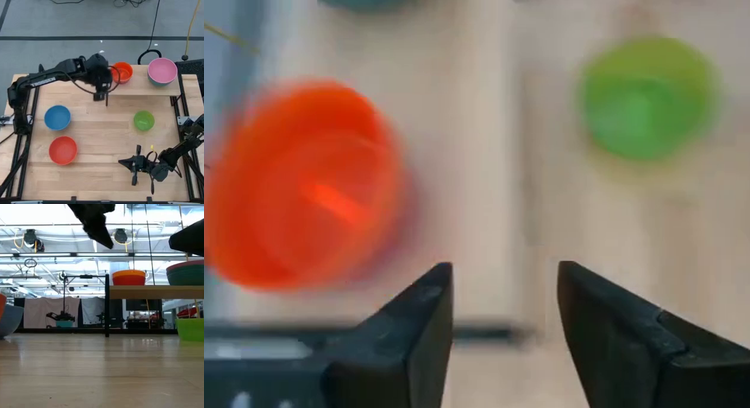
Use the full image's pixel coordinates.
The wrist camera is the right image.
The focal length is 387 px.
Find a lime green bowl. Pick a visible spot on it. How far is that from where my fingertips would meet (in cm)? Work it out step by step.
Where the fingertips would meet: pixel (508, 284), depth ~ 11.0 cm
Lime green bowl: pixel (648, 96), depth ~ 37.7 cm
Forward = object depth - fingertip depth = 37.7 - 11.0 = 26.7 cm
Right of the fingertips ~ 16.3 cm
Down from the fingertips ~ -13.9 cm
Distance = sqrt(forward**2 + right**2 + down**2) = sqrt(26.7**2 + 16.3**2 + (-13.9)**2) = 34.2 cm
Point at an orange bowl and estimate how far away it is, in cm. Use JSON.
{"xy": [303, 184], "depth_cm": 23.8}
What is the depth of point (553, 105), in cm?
40.0
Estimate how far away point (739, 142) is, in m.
0.347
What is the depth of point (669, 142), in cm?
35.9
